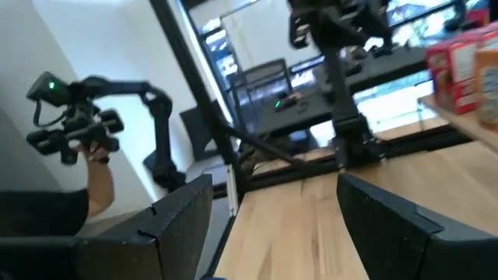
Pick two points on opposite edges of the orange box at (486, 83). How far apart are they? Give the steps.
Actual span ≈ 12.1 cm
Opposite edges: (486, 47), (486, 127)
Span in the image = 127 − 47 = 80 px
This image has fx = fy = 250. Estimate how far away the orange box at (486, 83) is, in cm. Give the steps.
Depth = focal length × actual span / span in the image = 250 × 12.1 / 80 = 37.8 cm
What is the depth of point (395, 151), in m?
0.674
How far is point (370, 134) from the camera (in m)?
0.696
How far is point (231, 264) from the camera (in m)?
0.547
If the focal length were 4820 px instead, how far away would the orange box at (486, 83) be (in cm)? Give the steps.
Depth = focal length × actual span / span in the image = 4820 × 12.1 / 80 = 729.0 cm
